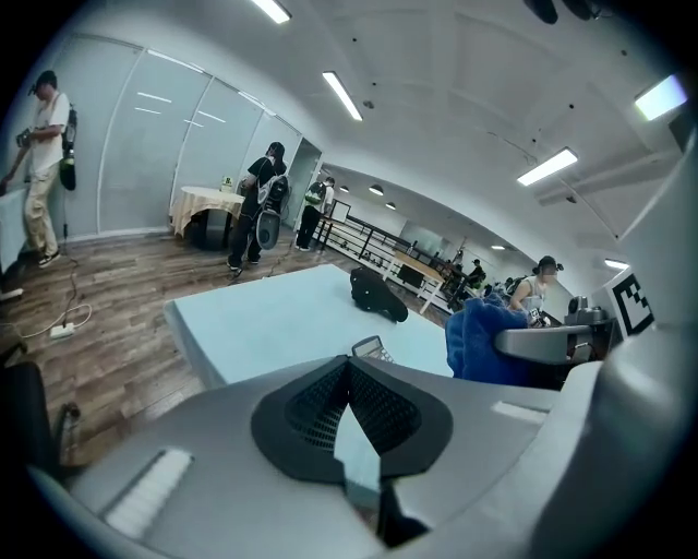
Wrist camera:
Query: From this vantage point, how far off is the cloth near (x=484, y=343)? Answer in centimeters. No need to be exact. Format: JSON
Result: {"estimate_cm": 12}
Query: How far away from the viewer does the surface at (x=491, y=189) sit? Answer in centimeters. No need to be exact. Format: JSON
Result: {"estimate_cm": 260}
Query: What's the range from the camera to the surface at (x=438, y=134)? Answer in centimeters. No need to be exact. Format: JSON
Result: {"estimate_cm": 267}
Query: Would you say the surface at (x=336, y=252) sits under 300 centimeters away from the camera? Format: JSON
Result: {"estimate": false}
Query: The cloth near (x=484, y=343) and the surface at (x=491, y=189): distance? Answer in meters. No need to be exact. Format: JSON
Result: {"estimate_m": 4.31}
